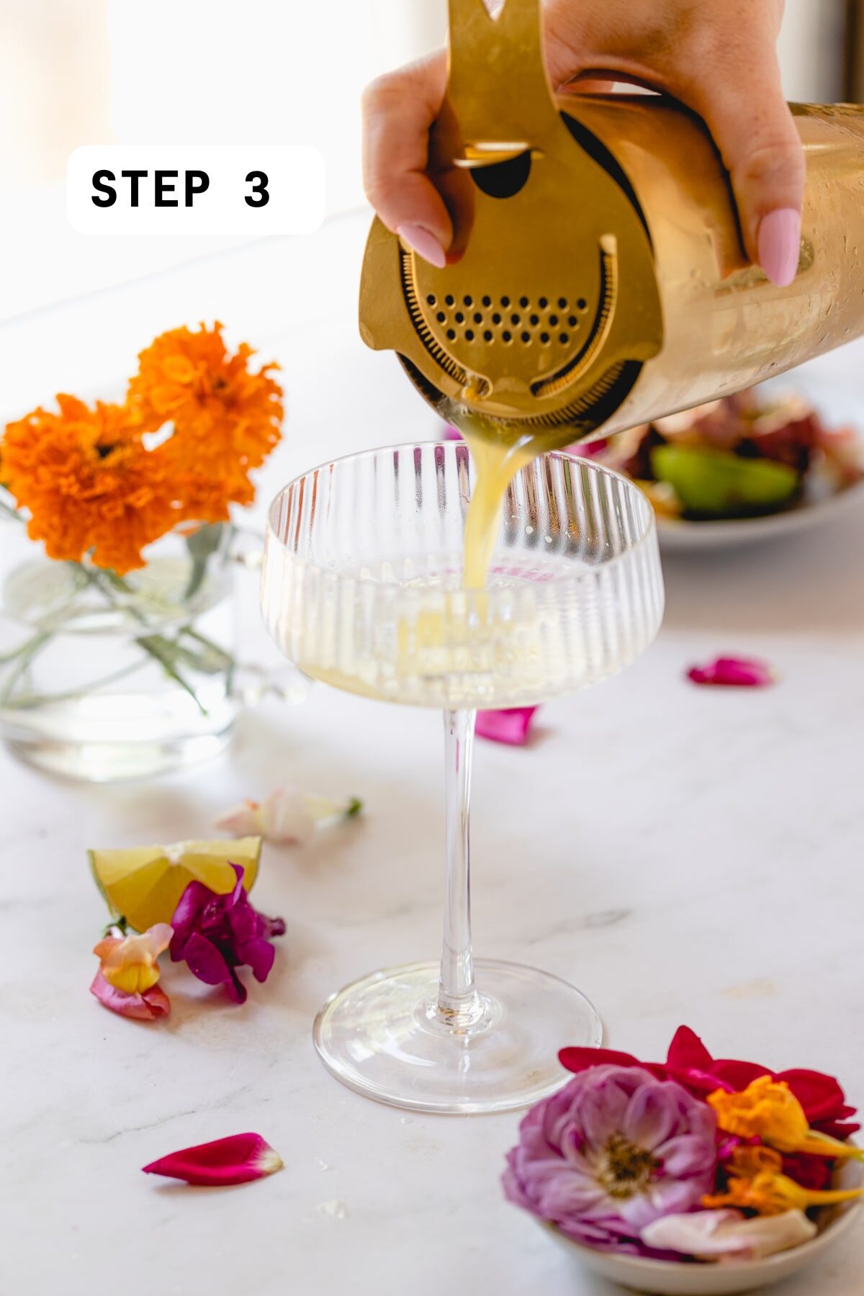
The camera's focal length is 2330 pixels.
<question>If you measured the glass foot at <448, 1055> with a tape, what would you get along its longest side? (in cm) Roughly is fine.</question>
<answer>Looks like 7 cm.</answer>
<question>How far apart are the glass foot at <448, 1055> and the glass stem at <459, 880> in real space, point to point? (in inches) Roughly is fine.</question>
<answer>That's roughly 2 in.</answer>
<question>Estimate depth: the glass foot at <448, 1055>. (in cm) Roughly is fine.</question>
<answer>It's 59 cm away.</answer>
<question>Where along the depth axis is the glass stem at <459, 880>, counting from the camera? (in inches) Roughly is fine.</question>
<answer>Close to 23 in.</answer>
